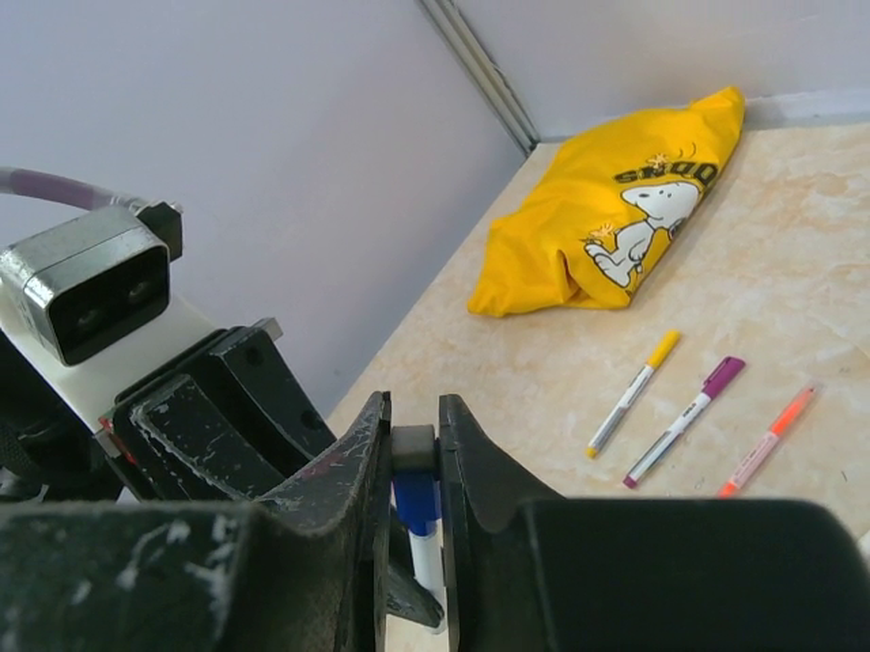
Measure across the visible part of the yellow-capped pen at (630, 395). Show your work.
Actual size ~ 13.9 cm
Edges: (589, 455), (675, 331)
Size in pixels = sqrt((675 - 589)**2 + (455 - 331)**2) = 151 px
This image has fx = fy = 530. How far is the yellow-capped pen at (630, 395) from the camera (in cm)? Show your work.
Depth = focal length * actual size / size in pixels = 530 * 13.9 / 151 = 48.8 cm
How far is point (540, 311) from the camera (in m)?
0.632
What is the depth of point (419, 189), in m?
0.850
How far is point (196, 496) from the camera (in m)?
0.187
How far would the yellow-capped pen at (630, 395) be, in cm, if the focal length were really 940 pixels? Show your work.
Depth = focal length * actual size / size in pixels = 940 * 13.9 / 151 = 86.5 cm
